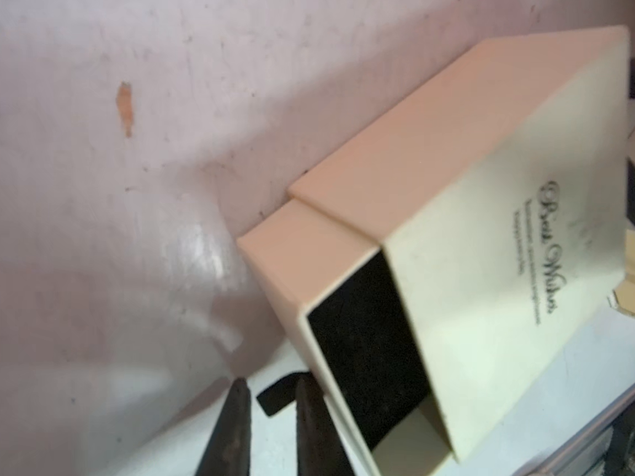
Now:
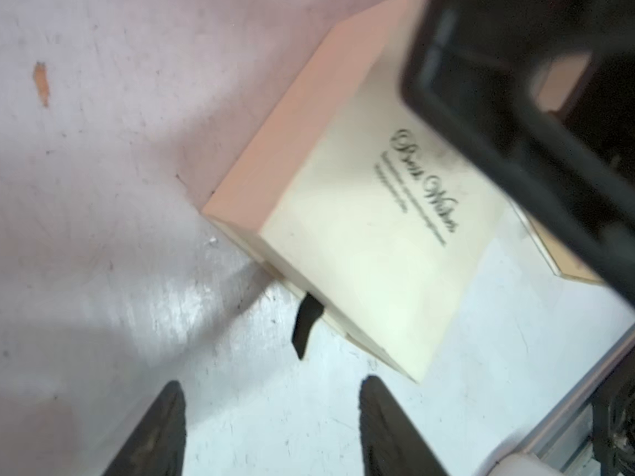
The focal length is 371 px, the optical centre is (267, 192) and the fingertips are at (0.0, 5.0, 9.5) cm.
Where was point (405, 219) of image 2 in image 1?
[517, 281]
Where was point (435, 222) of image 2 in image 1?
[540, 296]
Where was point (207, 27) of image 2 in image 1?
[313, 38]
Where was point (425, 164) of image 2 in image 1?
[556, 228]
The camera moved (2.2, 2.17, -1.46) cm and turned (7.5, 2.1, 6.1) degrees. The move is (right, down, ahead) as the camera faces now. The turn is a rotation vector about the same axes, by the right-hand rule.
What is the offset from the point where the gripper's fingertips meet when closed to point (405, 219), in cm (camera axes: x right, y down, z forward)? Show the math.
Same point in image 1: (517, 281)
Lens distortion: small
Corrected for the turn = (517, 281) rotated by (-7.5, -2.1, -6.1) degrees = (517, 304)
Disparity in x = 517 - 405 = 112 px
Pixels from centre = 517 - 267 = 250 px
Depth = (focal length * move right - pixels from centre * move ahead) / disparity = (371 * 2.2 - 250 * (-1.46)) / 112 = (816.2 - (-365)) / 112 = 1181.2 / 112 = 10.5 cm
Right of the camera = (x - centre x) * depth / focal length = (405 - 267) * 10.5 / 371 = 3.9 cm
Down from the camera = (y - centre y) * depth / focal length = (219 - 192) * 10.5 / 371 = 0.8 cm
Offset = (right, down, depth) - fingertips = (3.9, 0.8, 10.5) - (0.0, 5.0, 9.5) = (3.9, -4.2, 1.0) cm
If I closed now, would that point be between the fingertips? no
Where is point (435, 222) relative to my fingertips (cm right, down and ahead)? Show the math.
Same point in image 1: (540, 296)
Lens distortion: small
Corrected for the turn = (540, 296) rotated by (-7.5, -2.1, -6.1) degrees = (542, 317)
Disparity in x = 542 - 435 = 107 px
Pixels from centre = 542 - 267 = 275 px
Depth = (focal length * move right - pixels from centre * move ahead) / disparity = (371 * 2.2 - 275 * (-1.46)) / 107 = (816.2 - (-401.5)) / 107 = 1217.7 / 107 = 11.4 cm
Right of the camera = (x - centre x) * depth / focal length = (435 - 267) * 11.4 / 371 = 5.2 cm
Down from the camera = (y - centre y) * depth / focal length = (222 - 192) * 11.4 / 371 = 0.9 cm
Offset = (right, down, depth) - fingertips = (5.2, 0.9, 11.4) - (0.0, 5.0, 9.5) = (5.2, -4.1, 1.9) cm
If I closed now, would that point be between the fingertips? no
